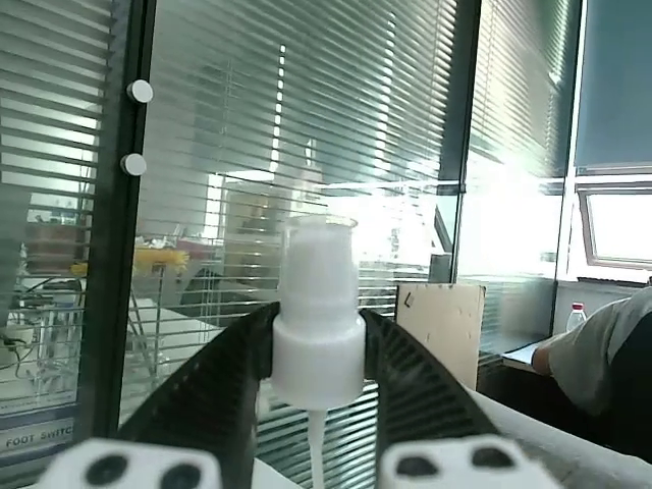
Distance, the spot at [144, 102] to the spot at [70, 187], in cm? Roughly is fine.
They're about 14 cm apart.
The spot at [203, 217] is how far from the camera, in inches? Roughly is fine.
Maybe 28 in.
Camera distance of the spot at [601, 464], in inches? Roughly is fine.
It's 15 in away.
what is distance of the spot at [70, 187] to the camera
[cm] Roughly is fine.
Maybe 58 cm.
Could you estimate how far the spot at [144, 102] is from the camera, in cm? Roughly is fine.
The spot at [144, 102] sits about 61 cm away.
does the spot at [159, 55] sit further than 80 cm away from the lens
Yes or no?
no
